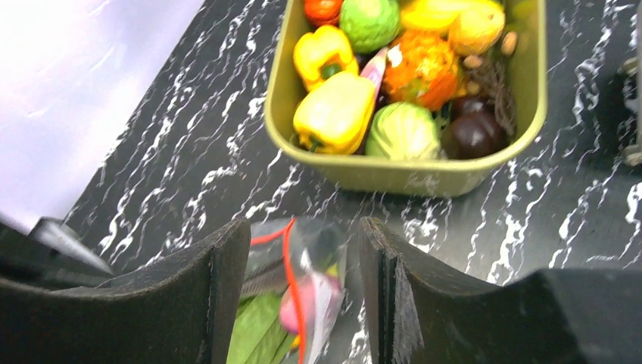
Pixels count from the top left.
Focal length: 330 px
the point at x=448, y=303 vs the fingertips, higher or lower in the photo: lower
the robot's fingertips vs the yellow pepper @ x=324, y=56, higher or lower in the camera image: lower
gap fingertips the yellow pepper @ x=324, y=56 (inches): 10.8
